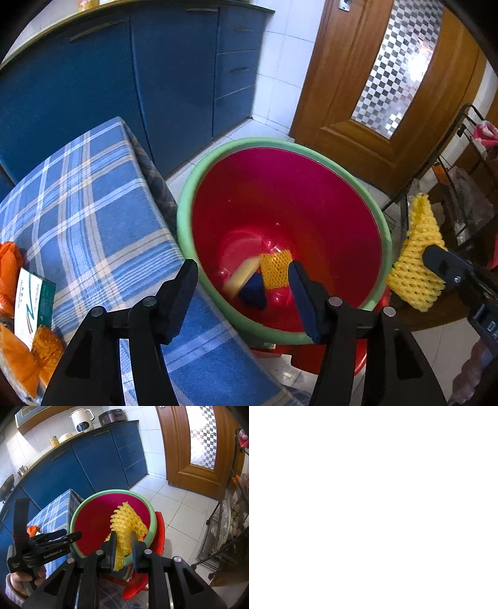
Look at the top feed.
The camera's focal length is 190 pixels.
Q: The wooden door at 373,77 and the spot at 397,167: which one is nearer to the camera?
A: the wooden door at 373,77
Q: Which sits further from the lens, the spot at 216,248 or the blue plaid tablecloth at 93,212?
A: the spot at 216,248
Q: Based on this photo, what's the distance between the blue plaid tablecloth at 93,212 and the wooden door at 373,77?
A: 104.1 cm
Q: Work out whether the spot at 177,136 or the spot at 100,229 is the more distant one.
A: the spot at 177,136
